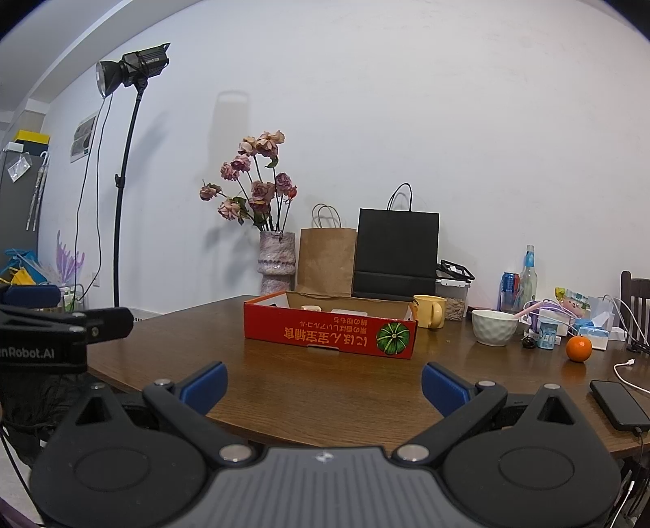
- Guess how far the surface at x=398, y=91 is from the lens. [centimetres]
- 93.3 cm
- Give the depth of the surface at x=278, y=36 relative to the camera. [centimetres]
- 102.4 cm
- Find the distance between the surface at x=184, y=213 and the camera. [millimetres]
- 1240 mm
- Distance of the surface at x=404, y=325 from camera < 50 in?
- yep
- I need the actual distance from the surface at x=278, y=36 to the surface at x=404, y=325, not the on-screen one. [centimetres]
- 141.0 cm
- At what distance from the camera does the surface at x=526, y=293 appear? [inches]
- 33.2 in
